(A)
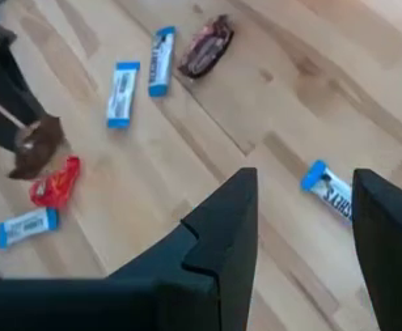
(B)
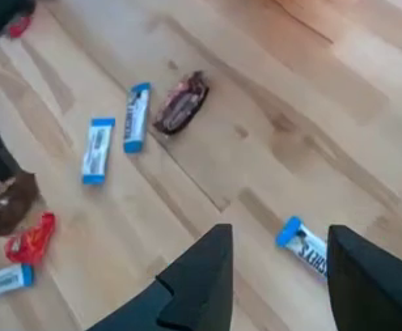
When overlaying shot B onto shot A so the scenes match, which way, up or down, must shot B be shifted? up
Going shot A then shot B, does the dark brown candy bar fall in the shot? yes
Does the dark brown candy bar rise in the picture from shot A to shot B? no
